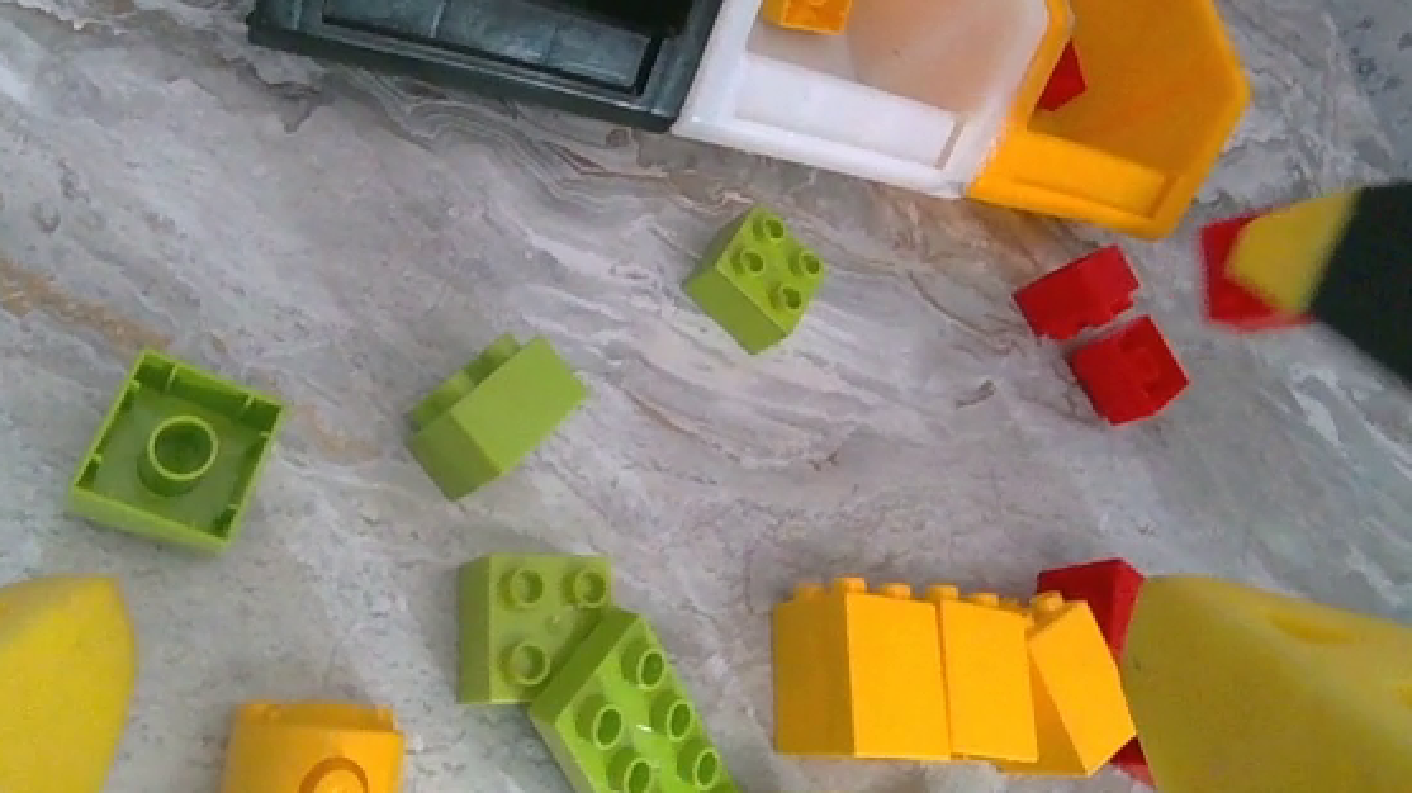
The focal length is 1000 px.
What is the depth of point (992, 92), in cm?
33.4
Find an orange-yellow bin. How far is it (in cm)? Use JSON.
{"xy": [1121, 158], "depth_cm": 41.9}
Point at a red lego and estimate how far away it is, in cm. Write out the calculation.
Location: (1083, 295)
Edge pixels: (1030, 321), (1131, 273)
Span in the image = sqrt((1131 - 1030)**2 + (321 - 273)**2) = 112 px
Physical span ~ 4.1 cm
Depth = focal length * physical span / span in the image = 1000 * 4.1 / 112 = 36.6 cm
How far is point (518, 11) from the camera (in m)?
0.263
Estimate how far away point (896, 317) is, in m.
0.352
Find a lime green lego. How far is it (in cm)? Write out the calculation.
Location: (171, 472)
Edge pixels: (143, 533), (209, 374)
Span in the image = sqrt((209 - 143)**2 + (533 - 374)**2) = 172 px
Physical span ~ 3.3 cm
Depth = focal length * physical span / span in the image = 1000 * 3.3 / 172 = 19.2 cm
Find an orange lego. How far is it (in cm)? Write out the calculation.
Location: (310, 791)
Edge pixels: (221, 783), (399, 789)
Span in the image = sqrt((399 - 221)**2 + (789 - 783)**2) = 178 px
Physical span ~ 3.4 cm
Depth = focal length * physical span / span in the image = 1000 * 3.4 / 178 = 19.1 cm
